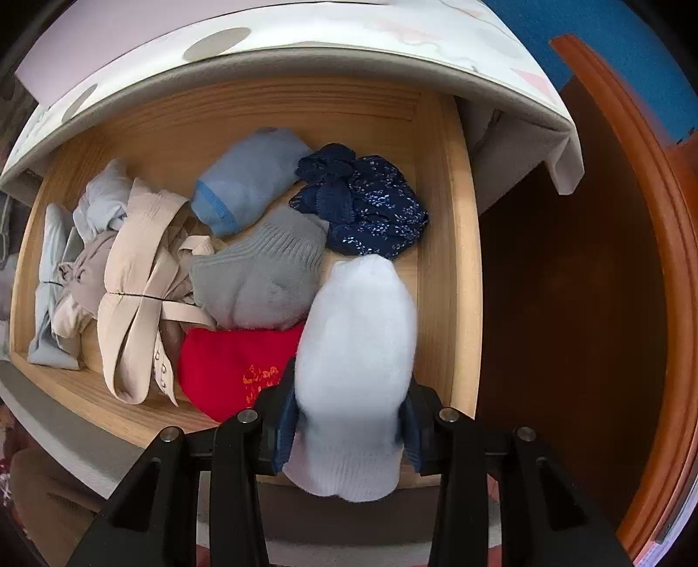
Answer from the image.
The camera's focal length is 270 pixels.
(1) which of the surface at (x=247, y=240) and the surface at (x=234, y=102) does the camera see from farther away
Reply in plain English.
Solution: Depth comparison of the surface at (x=247, y=240) and the surface at (x=234, y=102): the farther is the surface at (x=234, y=102).
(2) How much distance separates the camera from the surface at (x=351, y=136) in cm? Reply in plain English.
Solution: The camera is separated from the surface at (x=351, y=136) by 21.2 centimetres.
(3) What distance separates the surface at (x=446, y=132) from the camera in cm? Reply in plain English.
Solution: In this image, the depth of the surface at (x=446, y=132) is roughly 13.3 centimetres.
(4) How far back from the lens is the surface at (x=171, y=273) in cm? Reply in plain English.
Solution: The surface at (x=171, y=273) sits 14.3 centimetres from the camera.
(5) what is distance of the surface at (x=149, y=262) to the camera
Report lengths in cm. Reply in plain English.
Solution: In camera coordinates, the surface at (x=149, y=262) has a depth of 13.3 centimetres.
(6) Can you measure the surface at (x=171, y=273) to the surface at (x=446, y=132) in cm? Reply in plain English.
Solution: The vector from the surface at (x=171, y=273) to the surface at (x=446, y=132) has a length of 19.1 centimetres.
